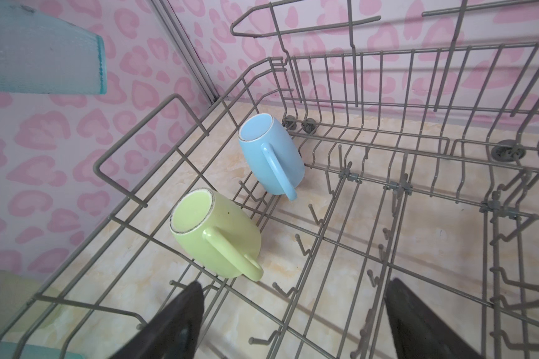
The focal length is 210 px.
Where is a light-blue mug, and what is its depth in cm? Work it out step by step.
Position in the image: (270, 150)
Endpoints: (251, 117), (295, 198)
Size in pixels = sqrt((295 - 251)^2 + (198 - 117)^2) = 92 px
Actual size: about 12.9 cm
Depth = focal length * actual size / size in pixels = 210 * 12.9 / 92 = 29.4 cm
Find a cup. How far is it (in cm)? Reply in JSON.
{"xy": [218, 235], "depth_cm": 22.3}
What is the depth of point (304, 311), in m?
0.277
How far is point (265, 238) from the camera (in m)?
0.353
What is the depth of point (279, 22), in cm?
45.2
